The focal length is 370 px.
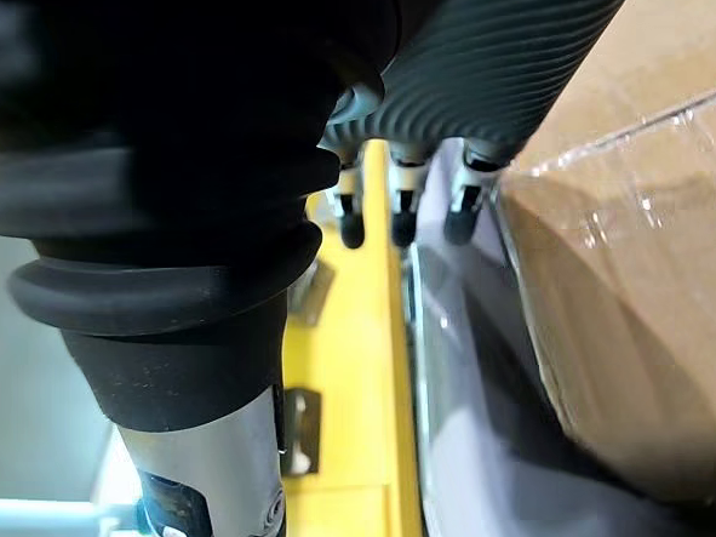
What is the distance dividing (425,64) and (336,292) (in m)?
0.51

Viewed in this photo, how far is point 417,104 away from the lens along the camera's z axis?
78mm

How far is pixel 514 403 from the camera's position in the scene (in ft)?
0.32

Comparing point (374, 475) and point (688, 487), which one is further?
point (374, 475)

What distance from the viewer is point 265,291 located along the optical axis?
0.06 metres

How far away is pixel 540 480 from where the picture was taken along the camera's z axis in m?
0.09

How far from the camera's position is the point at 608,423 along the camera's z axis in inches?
3.21

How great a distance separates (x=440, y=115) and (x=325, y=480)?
467 mm

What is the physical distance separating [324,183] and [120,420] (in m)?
0.05

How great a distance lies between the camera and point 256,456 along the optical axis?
0.218ft

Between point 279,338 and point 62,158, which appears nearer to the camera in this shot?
point 62,158

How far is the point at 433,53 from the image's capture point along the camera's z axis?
65 mm

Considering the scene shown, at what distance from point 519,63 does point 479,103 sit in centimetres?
1.2

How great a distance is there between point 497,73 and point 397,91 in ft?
0.06

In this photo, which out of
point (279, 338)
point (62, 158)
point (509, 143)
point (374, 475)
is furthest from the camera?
point (374, 475)

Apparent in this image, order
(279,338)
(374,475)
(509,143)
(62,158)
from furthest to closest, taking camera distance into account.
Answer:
(374,475), (509,143), (279,338), (62,158)

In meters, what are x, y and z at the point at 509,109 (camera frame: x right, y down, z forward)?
(0.033, -0.034, 0.080)

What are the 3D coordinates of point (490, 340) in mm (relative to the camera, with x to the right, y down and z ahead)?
(39, 21, 106)

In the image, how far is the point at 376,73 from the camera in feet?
0.19

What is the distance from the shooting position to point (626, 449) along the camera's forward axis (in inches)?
3.18

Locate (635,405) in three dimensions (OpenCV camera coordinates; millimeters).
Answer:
(61, 30, 79)

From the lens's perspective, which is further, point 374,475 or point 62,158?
point 374,475

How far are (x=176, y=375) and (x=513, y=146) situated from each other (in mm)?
95
